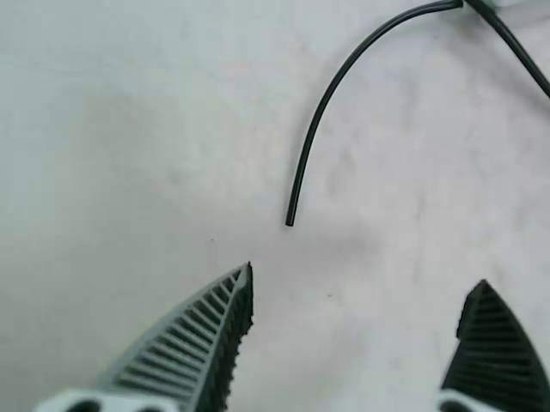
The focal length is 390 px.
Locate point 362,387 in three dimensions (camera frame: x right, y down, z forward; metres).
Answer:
(0.034, 0.072, 0.154)

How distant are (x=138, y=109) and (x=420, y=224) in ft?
0.461

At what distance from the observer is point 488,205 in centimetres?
15.8

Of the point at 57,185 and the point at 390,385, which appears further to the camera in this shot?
the point at 57,185

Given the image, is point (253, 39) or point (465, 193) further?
point (253, 39)

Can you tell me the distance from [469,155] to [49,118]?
0.199 meters

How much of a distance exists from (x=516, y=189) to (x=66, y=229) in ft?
0.652

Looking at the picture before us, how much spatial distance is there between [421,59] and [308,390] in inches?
5.85

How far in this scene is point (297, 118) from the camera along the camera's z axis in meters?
0.176

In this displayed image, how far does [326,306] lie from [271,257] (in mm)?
31

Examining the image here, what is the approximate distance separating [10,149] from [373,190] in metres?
0.180

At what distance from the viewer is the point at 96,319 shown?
0.576 feet

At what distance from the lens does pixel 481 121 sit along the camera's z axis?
0.536 feet

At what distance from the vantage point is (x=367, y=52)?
176 mm

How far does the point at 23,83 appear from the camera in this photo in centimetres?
20.2

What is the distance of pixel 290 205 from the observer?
16.8 cm

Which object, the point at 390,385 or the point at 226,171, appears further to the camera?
the point at 226,171

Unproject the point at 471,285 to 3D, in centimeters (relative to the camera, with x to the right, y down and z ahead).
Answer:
(7.7, 3.1, 15.4)

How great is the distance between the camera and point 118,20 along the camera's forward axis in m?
0.199

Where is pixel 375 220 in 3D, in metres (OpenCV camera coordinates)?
(0.042, 0.006, 0.164)

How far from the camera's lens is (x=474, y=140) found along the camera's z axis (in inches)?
6.40
